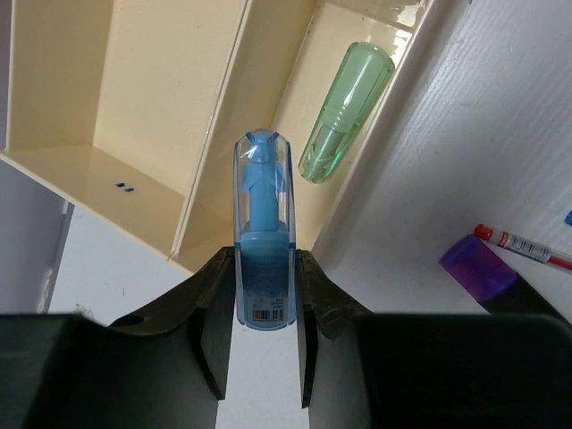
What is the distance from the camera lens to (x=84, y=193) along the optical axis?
0.23 meters

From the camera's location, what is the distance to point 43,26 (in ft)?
0.73

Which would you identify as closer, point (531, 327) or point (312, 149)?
point (531, 327)

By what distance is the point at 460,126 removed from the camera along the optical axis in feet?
0.64

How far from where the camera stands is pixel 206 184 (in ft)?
0.65

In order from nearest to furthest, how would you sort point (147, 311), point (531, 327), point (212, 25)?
point (531, 327) → point (147, 311) → point (212, 25)

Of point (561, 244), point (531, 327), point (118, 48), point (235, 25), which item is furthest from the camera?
point (118, 48)

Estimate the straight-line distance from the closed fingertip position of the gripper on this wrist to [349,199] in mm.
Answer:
95

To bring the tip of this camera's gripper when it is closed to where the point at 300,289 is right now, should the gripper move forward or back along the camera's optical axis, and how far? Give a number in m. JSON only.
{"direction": "back", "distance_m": 0.043}

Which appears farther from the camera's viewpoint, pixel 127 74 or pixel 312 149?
pixel 127 74

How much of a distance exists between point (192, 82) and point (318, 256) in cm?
15.2

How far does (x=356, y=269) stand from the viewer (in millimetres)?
241

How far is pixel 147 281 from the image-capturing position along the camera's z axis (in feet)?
1.05

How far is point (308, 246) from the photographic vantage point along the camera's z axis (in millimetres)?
247

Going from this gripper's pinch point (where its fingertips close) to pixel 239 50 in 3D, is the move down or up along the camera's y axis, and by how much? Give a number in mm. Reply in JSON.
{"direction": "up", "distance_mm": 95}

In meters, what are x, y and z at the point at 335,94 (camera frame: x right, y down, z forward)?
(0.032, -0.071, 0.201)

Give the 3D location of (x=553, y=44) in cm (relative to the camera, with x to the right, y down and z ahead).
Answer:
(13.6, -8.6, 17.2)

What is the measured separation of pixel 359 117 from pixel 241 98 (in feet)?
0.23

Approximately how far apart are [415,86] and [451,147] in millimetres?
41

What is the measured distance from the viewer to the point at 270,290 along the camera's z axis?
0.14 metres

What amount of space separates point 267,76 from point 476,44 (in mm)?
113

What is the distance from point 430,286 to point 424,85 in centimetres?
12.3

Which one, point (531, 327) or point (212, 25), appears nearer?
point (531, 327)

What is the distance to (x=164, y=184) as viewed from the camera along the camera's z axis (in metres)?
0.28

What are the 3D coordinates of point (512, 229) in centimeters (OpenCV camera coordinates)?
(13.3, 0.6, 19.9)

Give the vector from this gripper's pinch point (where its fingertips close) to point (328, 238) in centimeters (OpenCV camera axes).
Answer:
(3.8, -0.3, 8.3)

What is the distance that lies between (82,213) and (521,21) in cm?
35.9
